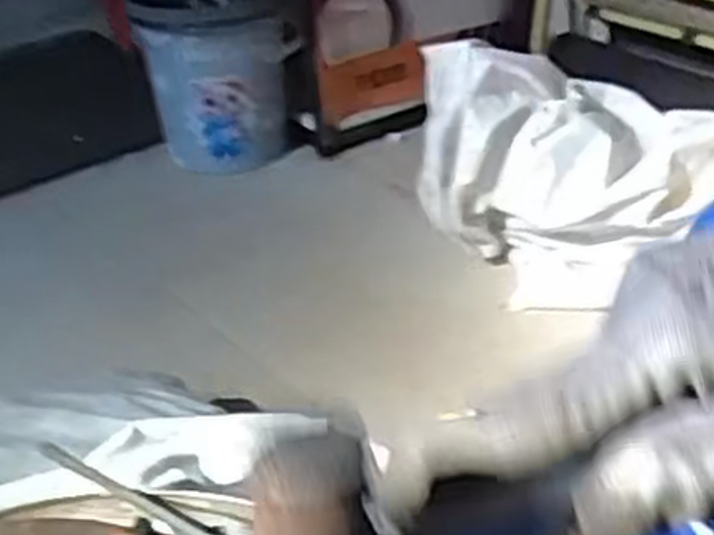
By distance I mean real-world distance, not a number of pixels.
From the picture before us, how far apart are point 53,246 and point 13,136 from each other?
0.418 m

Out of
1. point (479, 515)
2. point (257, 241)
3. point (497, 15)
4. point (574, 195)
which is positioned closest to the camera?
point (479, 515)

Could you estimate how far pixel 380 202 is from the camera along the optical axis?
1645mm

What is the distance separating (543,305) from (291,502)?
1170 millimetres

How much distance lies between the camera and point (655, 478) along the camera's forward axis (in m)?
0.239

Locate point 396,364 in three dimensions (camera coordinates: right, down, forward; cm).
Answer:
(4.6, 11.3, 124.5)

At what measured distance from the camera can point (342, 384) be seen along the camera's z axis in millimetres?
1207

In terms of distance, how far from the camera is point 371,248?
1545mm

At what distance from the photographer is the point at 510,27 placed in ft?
6.226

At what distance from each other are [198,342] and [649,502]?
3.820 ft

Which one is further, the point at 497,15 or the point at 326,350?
the point at 497,15

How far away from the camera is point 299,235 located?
1.544 m

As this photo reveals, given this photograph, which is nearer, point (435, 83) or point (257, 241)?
point (435, 83)

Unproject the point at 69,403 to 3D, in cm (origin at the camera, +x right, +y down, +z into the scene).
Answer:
(-25.0, 11.8, 93.7)

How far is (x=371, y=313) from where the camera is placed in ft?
4.462

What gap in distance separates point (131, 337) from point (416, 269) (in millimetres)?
397

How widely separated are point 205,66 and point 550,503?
1.446 meters

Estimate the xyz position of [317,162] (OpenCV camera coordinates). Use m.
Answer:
(-0.064, -0.170, 1.737)

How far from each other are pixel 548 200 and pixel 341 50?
56.5 centimetres

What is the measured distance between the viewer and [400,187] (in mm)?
1665

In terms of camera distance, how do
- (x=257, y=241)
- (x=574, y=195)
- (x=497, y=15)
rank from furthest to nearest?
(x=497, y=15), (x=257, y=241), (x=574, y=195)

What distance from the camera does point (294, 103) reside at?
5.680ft
